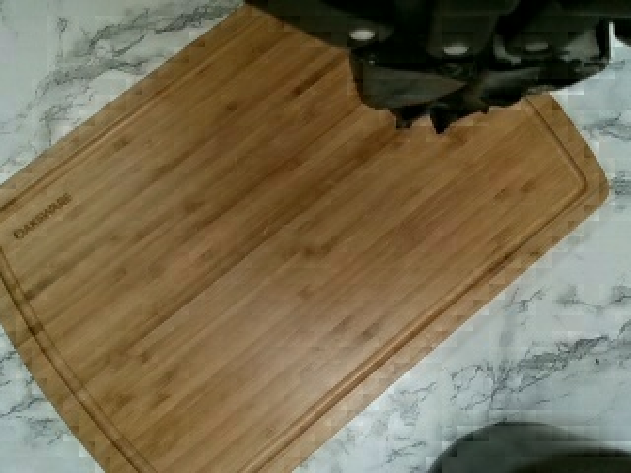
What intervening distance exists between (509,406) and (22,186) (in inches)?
15.46

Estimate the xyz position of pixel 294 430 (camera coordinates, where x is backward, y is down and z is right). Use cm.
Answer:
(-41.8, 13.3, -1.4)

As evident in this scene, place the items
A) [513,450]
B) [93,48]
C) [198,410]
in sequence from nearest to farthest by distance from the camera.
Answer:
1. [513,450]
2. [198,410]
3. [93,48]

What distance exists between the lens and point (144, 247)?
444 mm

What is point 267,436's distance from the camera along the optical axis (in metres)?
0.418

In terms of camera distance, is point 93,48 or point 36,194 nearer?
point 36,194

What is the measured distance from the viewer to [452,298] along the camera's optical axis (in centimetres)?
43.3

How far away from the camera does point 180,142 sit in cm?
45.9

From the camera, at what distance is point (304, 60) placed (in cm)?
46.8

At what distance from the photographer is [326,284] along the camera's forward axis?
435mm

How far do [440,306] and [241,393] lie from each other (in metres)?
0.152

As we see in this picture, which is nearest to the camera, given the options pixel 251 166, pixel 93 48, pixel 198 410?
pixel 198 410

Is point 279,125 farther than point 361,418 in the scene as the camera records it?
Yes

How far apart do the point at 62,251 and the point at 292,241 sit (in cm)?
16.9

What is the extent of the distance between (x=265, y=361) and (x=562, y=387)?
21.3 centimetres

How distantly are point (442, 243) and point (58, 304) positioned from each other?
281 mm

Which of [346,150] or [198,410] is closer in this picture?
[198,410]

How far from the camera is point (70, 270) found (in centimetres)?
44.4

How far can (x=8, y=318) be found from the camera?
0.441 m

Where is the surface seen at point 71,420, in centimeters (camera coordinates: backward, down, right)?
(-42.5, 12.8, -16.9)

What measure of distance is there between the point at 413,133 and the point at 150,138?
198mm

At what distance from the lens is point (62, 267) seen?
1.461 feet

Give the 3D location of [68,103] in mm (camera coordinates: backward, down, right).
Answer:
(-484, -106, -196)
